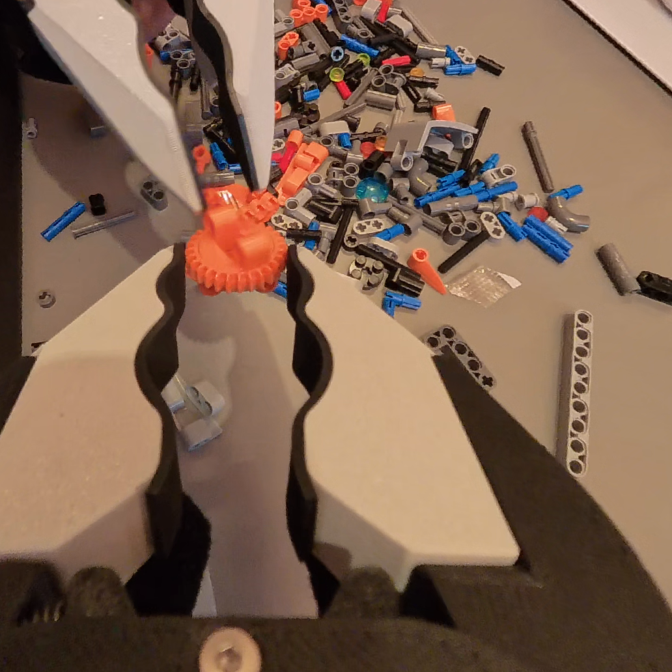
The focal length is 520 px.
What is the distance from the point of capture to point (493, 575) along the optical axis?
0.224ft

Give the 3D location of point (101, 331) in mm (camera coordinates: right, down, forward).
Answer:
(-45, -1, 92)

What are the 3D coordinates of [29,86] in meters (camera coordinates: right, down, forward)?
(-0.170, -0.139, 0.253)

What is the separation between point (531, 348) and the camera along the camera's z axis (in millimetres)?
246

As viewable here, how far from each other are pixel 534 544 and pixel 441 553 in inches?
0.46

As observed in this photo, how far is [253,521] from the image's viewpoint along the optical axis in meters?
0.196

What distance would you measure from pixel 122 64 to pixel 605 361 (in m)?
0.222

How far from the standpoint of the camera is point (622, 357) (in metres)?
0.252

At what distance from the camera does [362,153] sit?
0.269 meters

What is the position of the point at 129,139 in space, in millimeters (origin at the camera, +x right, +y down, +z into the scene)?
(-56, -53, 129)

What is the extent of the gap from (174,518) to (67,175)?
0.735 ft

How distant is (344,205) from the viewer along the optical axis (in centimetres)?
25.4

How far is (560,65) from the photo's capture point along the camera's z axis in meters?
0.321

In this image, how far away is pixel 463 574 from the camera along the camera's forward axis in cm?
6.7

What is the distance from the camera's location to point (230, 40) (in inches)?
5.14
